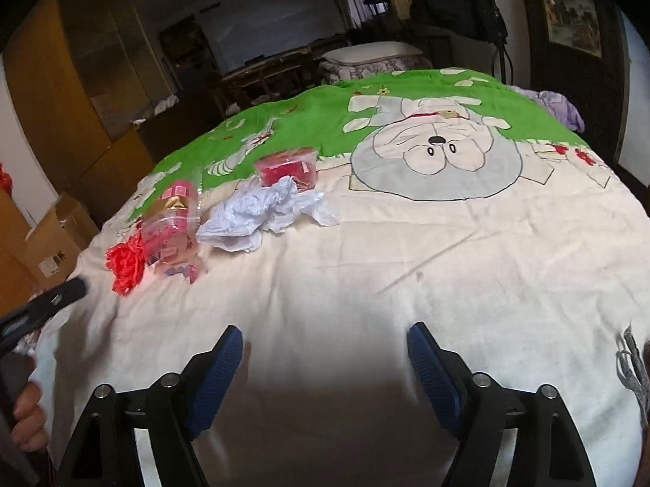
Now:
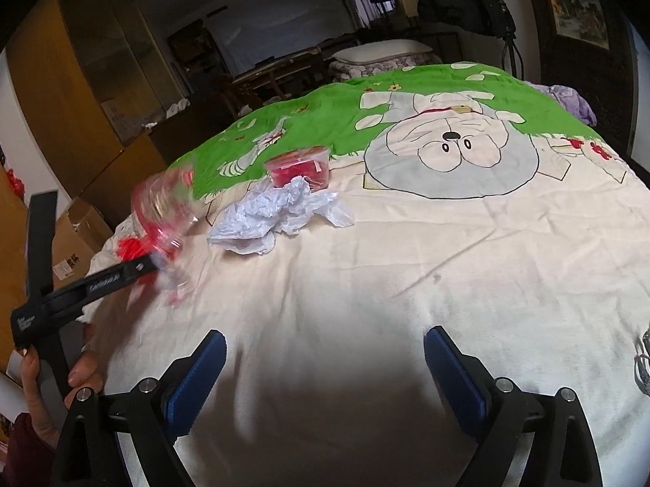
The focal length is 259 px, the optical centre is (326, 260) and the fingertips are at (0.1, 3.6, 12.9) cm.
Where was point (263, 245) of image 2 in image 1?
[251, 243]
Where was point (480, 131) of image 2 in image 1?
[466, 136]
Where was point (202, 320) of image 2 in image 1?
[189, 315]
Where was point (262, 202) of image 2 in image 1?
[250, 201]
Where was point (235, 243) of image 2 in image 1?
[223, 240]
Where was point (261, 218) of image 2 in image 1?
[249, 216]
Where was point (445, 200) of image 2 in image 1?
[429, 202]
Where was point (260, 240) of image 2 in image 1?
[248, 238]
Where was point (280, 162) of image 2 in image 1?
[269, 162]
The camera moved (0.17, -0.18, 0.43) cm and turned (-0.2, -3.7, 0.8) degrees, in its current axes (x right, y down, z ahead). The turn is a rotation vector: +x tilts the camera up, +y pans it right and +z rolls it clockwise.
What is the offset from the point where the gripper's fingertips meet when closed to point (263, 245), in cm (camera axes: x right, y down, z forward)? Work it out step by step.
Match in image 1: (251, 243)
Lens distortion: small
Corrected for the turn = (251, 243) rotated by (0.2, 3.7, -0.8) degrees = (269, 243)
Disparity in x = 269 − 263 = 6 px, too small to triangulate
Depth by eye ≈ 17.9 cm
Right of the camera = (x − centre x) × depth ÷ focal length = (263 − 326) × 17.9 ÷ 259 = -4.4 cm
Down from the camera = (y − centre y) × depth ÷ focal length = (245 − 260) × 17.9 ÷ 259 = -1.0 cm
Offset = (right, down, depth) − fingertips = (-4.4, -1.0, 17.9) − (0.1, 3.6, 12.9) = (-4.5, -4.6, 5.0) cm
Between the fingers? no
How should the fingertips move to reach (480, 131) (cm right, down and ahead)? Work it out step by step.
Match in image 1: (466, 136)
Lens distortion: too large to triangulate
Depth by eye ≈ 20.2 cm
Right of the camera ≈ 15.5 cm
Down from the camera ≈ -12.9 cm
Offset = (right, down, depth) − fingertips = (15.5, -12.9, 20.2) − (0.1, 3.6, 12.9) = (15.4, -16.5, 7.3) cm
Between the fingers? no
